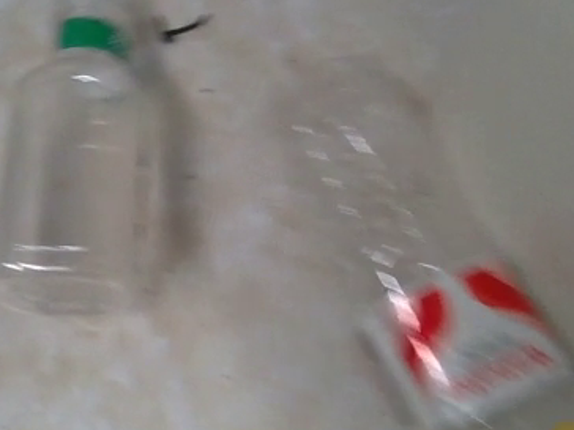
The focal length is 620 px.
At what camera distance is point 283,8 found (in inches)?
13.90

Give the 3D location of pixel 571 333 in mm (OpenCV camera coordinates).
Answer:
(111, 47, 252)

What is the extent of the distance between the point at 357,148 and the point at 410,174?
30 mm

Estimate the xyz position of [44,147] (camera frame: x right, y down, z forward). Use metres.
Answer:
(-0.105, -0.030, 0.262)

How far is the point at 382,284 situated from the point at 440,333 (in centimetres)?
7.2

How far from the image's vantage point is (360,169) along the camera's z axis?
31.7 centimetres

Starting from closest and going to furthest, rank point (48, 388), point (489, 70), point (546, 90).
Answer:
point (546, 90), point (489, 70), point (48, 388)

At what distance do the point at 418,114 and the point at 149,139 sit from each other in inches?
5.55

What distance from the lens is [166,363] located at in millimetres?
270

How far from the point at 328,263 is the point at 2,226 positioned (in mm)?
147

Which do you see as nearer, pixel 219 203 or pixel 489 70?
pixel 489 70

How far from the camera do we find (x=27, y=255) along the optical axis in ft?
0.790

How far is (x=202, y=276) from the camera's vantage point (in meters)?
0.287

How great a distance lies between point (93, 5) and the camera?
30.4 centimetres

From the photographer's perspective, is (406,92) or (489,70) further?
(406,92)

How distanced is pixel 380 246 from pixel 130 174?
0.122 m

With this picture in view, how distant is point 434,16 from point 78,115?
208mm

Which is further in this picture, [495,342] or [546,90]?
[495,342]

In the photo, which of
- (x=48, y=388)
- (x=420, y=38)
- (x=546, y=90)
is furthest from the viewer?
(x=420, y=38)

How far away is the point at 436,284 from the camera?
0.229m

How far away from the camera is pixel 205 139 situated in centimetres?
31.6

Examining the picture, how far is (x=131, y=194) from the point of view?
0.884 ft

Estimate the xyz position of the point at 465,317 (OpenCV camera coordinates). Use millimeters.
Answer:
(63, 36, 225)
